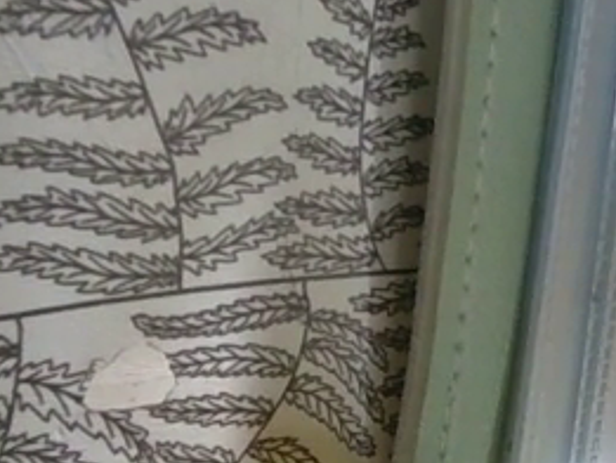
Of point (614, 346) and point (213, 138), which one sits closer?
point (213, 138)

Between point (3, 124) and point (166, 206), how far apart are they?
14mm

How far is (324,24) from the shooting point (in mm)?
81

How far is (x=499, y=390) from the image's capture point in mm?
94

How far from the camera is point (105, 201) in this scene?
7.5 centimetres

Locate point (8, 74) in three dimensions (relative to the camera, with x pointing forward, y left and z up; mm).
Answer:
(70, 22, 11)

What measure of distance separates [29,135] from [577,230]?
5.4cm

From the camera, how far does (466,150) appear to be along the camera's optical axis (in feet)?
0.281

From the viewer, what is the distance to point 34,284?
0.074 m

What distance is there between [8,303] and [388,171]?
0.036 m

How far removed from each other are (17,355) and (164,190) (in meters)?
0.017

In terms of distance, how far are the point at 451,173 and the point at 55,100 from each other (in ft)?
0.117

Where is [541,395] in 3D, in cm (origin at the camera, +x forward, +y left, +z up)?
(9.5, -2.5, -1.7)

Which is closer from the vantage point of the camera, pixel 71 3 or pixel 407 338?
pixel 71 3

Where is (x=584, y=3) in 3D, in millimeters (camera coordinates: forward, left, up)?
(88, -27, 22)

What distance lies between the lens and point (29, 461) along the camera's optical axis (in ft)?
0.251

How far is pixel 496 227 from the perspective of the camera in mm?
89

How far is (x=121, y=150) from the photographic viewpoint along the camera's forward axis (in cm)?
7.5

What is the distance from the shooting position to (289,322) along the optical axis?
86mm
